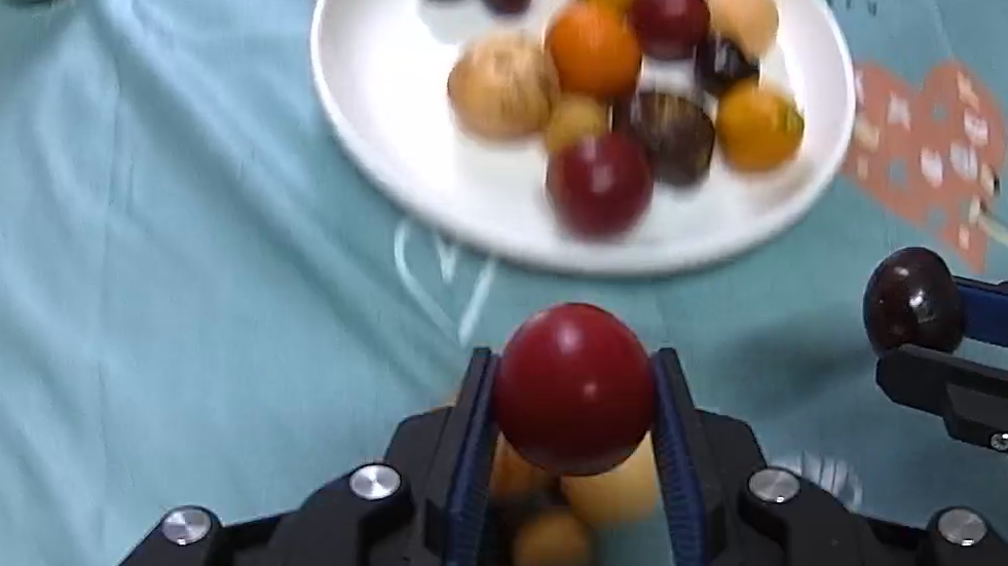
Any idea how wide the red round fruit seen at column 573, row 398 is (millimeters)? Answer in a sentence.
The estimated width of the red round fruit seen at column 573, row 398 is 28 mm.
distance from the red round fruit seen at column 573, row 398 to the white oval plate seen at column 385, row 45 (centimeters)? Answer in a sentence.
In the real scene, the red round fruit seen at column 573, row 398 and the white oval plate seen at column 385, row 45 are separated by 22.6 cm, point to point.
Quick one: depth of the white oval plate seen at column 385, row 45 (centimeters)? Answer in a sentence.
In camera coordinates, the white oval plate seen at column 385, row 45 has a depth of 28.1 cm.
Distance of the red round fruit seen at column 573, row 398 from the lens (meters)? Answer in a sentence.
The range from the camera to the red round fruit seen at column 573, row 398 is 0.102 m.
